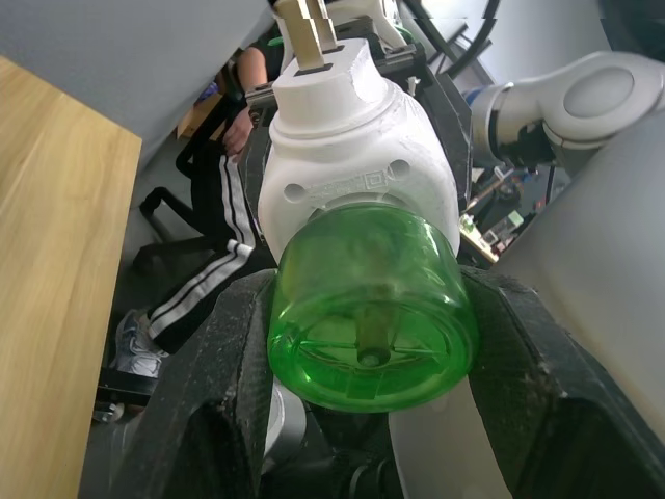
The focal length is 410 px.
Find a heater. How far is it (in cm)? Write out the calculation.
Pixel: (353, 156)
Edge pixels: (350, 40), (378, 411)
Size in pixels = √((378 − 350)² + (411 − 40)²) = 372 px
Real size ≈ 9.3 cm
Distance = focal length × real size / size in pixels = 410 × 9.3 / 372 = 10.3 cm
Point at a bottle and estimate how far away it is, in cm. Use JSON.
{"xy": [364, 312], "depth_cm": 7.6}
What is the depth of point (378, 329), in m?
0.078
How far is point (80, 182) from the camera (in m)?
0.369
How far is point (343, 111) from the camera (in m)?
0.094
